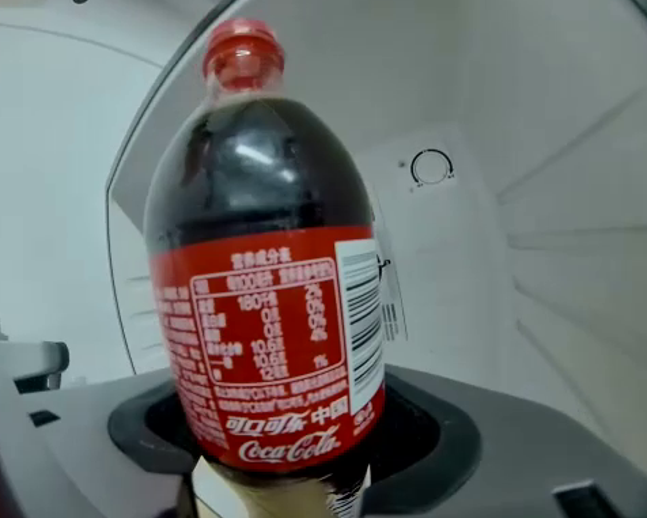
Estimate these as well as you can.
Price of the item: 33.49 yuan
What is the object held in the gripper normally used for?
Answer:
Holding a soft drink
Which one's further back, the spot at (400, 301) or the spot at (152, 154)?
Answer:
The spot at (400, 301).
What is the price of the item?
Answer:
The item's price is 33.49 yuan.
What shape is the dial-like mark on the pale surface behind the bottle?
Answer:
Round, like a circle
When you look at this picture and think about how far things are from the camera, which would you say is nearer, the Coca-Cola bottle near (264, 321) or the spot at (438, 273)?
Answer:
The Coca-Cola bottle near (264, 321).
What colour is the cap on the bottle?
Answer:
The cap is red.
